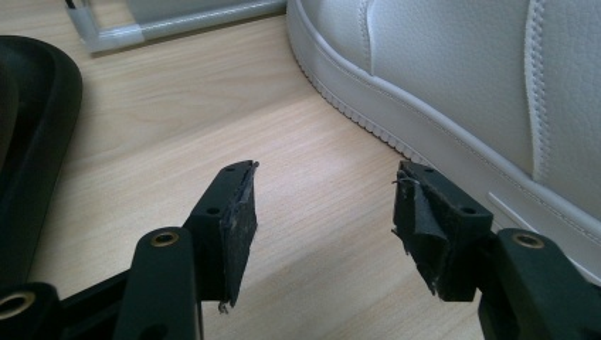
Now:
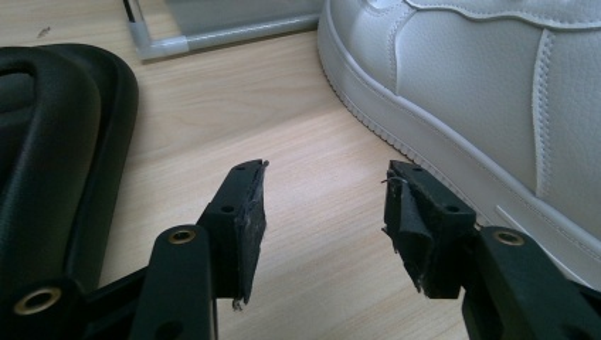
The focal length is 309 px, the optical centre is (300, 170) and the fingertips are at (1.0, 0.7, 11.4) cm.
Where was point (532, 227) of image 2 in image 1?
[528, 213]
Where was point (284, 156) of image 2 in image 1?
[251, 151]
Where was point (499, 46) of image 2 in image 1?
[483, 8]
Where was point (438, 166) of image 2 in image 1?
[422, 152]
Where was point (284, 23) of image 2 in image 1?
[250, 7]
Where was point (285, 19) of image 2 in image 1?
[252, 2]
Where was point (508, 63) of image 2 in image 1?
[494, 26]
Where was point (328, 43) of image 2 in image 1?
[297, 24]
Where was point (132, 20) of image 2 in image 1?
[72, 6]
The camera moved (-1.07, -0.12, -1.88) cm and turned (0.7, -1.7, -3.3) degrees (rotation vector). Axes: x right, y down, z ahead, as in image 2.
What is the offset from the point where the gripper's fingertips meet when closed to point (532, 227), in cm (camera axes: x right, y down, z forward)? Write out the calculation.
In image 1: (528, 213)
Lens distortion: small
Without the rotation = (528, 213) rotated by (-0.7, 1.7, 3.3) degrees = (540, 232)
Shift in x = 540 - 532 = 8 px, too small to triangulate
Estimated depth ≈ 13.4 cm
Right of the camera = (x - centre x) · depth / focal length = (532 - 300) · 13.4 / 309 = 10.1 cm
Down from the camera = (y - centre y) · depth / focal length = (227 - 170) · 13.4 / 309 = 2.5 cm
Offset = (right, down, depth) - fingertips = (10.1, 2.5, 13.4) - (1.0, 0.7, 11.4) = (9.1, 1.8, 2.0) cm
Between the fingers? no
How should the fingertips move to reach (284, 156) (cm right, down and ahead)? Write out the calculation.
In image 1: (251, 151)
Lens distortion: small
Without the rotation = (251, 151) rotated by (-0.7, 1.7, 3.3) degrees = (261, 152)
Shift in x = 261 - 284 = -23 px
Pixels from centre = 261 - 300 = -39 px
Depth = (focal length · move right - pixels from centre · move ahead) / shift = (309 · (-1.07) - (-39) · (-1.88)) / (-23) = (-330.63 - 73.32) / (-23) = -403.95 / (-23) = 17.6 cm
Right of the camera = (x - centre x) · depth / focal length = (284 - 300) · 17.6 / 309 = -0.9 cm
Down from the camera = (y - centre y) · depth / focal length = (156 - 170) · 17.6 / 309 = -0.8 cm
Offset = (right, down, depth) - fingertips = (-0.9, -0.8, 17.6) - (1.0, 0.7, 11.4) = (-1.9, -1.5, 6.2) cm
Between the fingers? no
